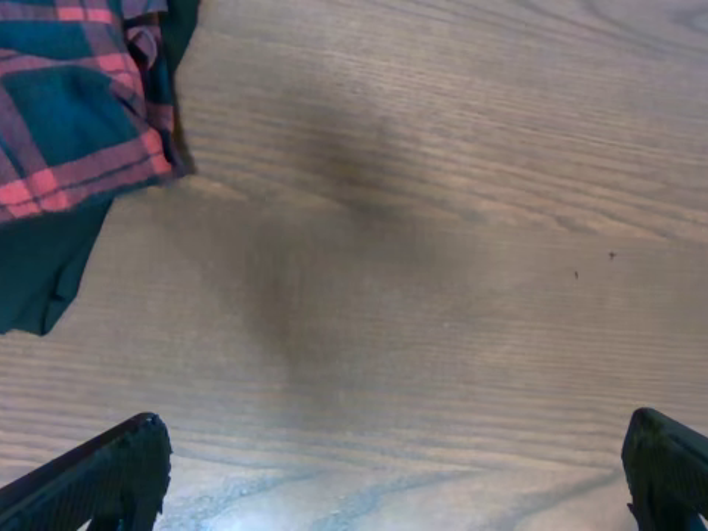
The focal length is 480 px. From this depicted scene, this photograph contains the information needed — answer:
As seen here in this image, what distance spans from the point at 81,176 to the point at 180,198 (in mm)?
73

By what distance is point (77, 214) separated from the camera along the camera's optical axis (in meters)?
0.323

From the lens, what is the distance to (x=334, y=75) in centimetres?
39.2

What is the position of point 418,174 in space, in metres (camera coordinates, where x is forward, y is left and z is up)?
(0.375, -0.051, 0.072)

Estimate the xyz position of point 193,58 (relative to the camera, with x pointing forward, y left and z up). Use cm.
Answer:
(38.2, 12.4, 16.2)

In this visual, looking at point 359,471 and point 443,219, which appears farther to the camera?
point 443,219

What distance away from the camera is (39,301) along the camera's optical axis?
308mm

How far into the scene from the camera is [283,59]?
0.391 m

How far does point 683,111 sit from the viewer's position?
426mm

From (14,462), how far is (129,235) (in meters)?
0.151

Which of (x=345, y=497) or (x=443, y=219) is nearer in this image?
(x=345, y=497)

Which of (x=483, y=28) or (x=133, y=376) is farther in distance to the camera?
(x=483, y=28)

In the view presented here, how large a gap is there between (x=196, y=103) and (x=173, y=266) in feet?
0.421

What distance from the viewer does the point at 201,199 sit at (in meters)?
0.350

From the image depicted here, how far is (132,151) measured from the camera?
29.1 centimetres

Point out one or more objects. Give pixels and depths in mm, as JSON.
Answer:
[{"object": "dark cloth", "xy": [0, 280], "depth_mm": 301}]

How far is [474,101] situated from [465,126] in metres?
0.027

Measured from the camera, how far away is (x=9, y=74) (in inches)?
10.05
